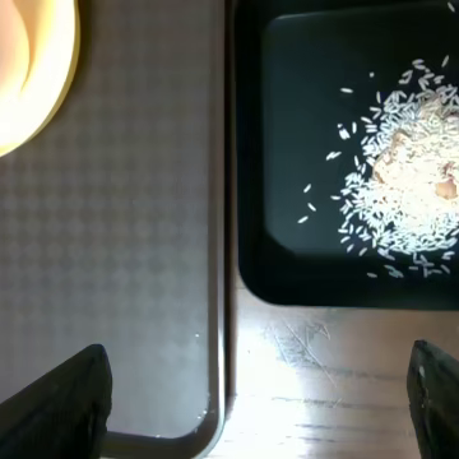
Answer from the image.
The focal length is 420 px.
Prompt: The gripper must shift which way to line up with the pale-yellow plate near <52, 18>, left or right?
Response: left

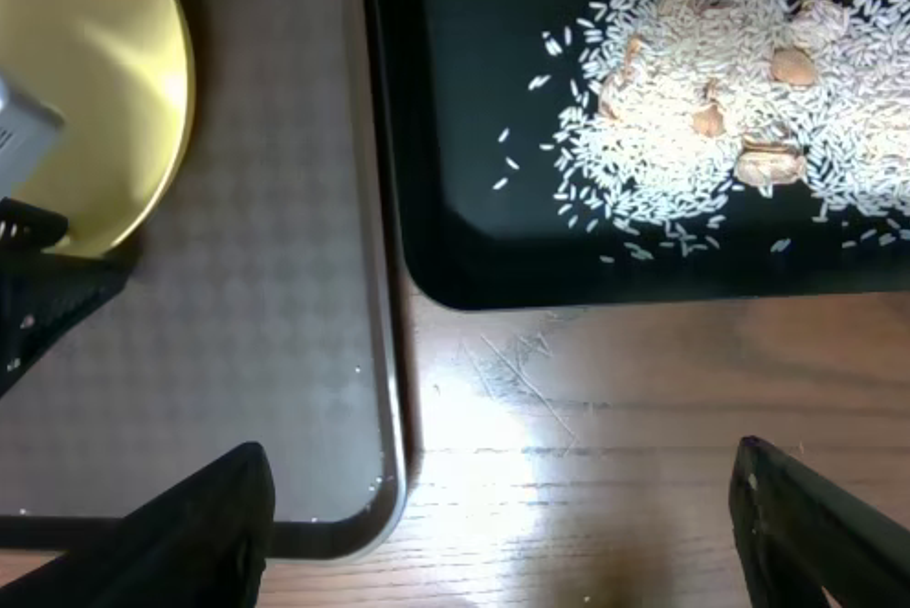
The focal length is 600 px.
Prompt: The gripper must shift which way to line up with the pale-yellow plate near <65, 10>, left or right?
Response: left

